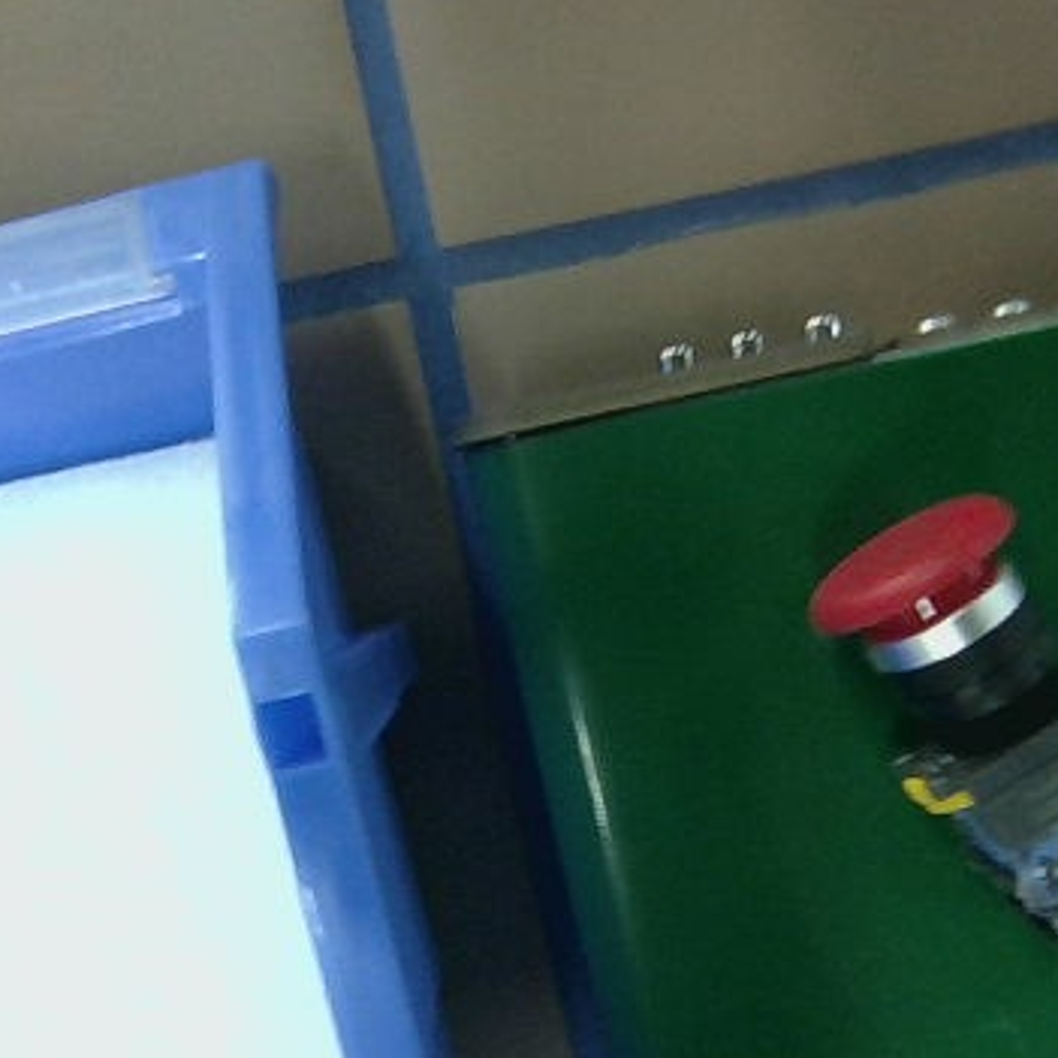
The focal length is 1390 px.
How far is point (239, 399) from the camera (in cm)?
23.9
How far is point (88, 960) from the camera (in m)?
0.32
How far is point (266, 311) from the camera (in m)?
0.25
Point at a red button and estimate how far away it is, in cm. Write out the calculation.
Location: (926, 565)
Edge pixels: (819, 628), (1015, 515)
Apparent size = √((1015 − 819)² + (628 − 515)²) = 226 px
Real size ≈ 4.0 cm
Distance from the camera = focal length × real size ÷ apparent size = 1390 × 4.0 ÷ 226 = 24.6 cm
